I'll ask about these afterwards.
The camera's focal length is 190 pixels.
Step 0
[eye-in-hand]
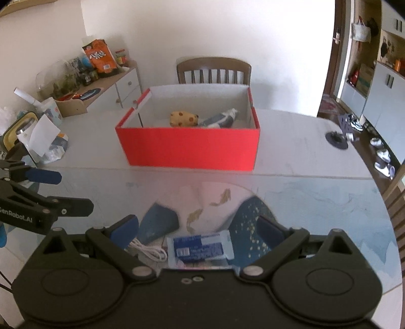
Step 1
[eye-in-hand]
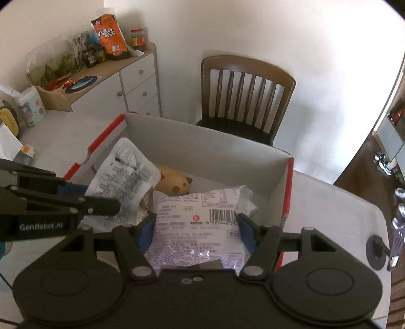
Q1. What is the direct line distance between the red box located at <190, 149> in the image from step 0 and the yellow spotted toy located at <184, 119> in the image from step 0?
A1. 15.0 centimeters.

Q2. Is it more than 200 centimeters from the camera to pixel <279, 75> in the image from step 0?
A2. No.

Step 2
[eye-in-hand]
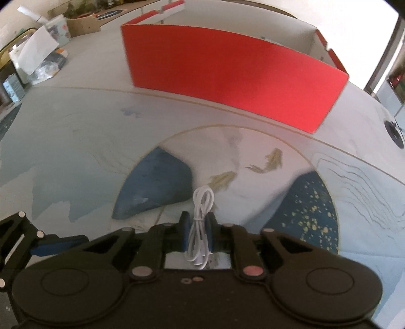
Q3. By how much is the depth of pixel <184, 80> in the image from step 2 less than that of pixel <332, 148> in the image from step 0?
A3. 20.1 centimeters.

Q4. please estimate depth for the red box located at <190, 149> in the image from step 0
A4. 36.2 centimeters.

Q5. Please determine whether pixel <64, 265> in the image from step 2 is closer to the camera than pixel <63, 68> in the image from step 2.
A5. Yes.

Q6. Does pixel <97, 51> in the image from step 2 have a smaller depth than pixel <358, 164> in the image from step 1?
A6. Yes.

